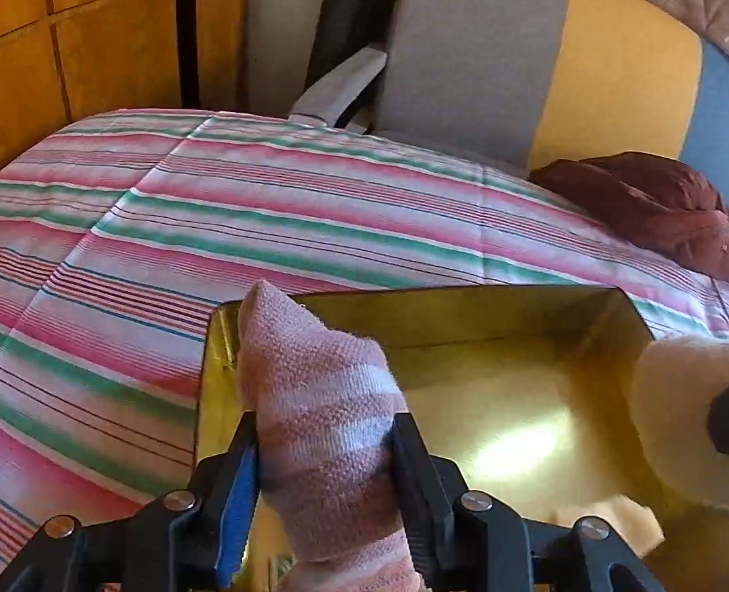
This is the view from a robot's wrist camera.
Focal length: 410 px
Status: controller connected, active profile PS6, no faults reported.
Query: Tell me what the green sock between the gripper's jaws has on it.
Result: The sock between the jaws is pink rather than green, and it has white stripes.
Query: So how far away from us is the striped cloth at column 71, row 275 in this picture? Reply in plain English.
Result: The depth of the striped cloth at column 71, row 275 is 256 mm.
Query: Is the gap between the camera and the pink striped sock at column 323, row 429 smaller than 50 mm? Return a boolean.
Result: False
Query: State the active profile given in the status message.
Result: PS6
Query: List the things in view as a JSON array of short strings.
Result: ["black gripper", "pink and white striped sock", "gold box", "striped cloth", "dark red fabric", "grey, yellow and blue cushioned backrest", "wooden panels", "fuzzy cream object"]
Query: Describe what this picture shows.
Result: A black gripper holds a pink and white striped knitted item over a gold-coloured box on a surface covered with a striped cloth.
